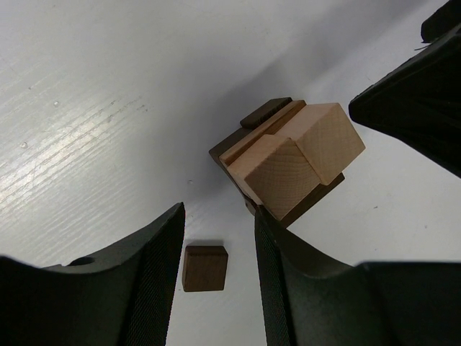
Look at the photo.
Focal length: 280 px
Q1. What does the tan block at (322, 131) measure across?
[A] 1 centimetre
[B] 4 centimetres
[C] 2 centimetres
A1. [B]

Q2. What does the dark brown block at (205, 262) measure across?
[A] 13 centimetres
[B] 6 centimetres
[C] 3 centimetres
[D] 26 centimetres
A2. [C]

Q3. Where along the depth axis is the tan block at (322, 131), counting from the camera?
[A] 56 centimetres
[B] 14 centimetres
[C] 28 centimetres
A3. [B]

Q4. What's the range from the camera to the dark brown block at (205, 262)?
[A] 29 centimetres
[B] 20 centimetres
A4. [B]

